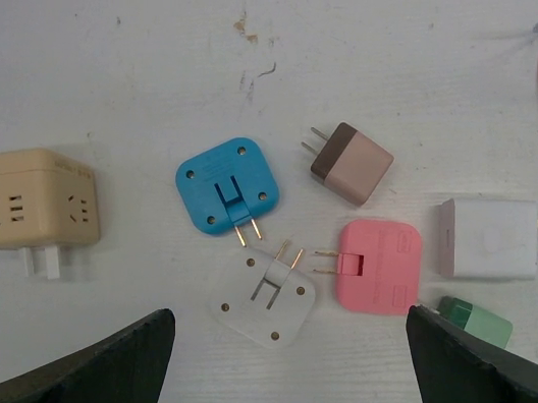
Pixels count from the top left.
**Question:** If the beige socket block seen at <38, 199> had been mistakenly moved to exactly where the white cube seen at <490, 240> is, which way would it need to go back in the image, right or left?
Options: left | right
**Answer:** left

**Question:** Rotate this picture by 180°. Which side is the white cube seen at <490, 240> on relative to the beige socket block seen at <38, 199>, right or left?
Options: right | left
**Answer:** left

